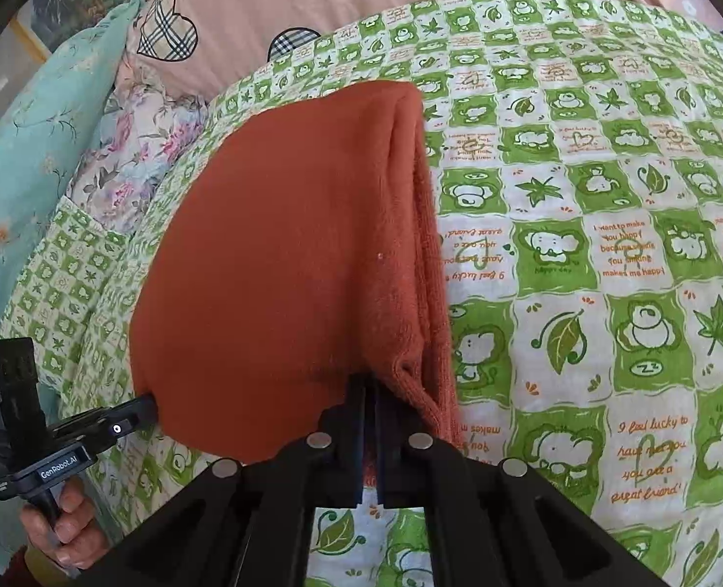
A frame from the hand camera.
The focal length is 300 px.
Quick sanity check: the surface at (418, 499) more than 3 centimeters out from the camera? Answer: yes
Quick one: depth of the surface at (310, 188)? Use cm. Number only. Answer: 14.9
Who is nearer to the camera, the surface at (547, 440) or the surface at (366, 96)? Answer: surface at (547, 440)
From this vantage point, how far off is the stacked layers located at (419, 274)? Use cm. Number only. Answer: 12.1
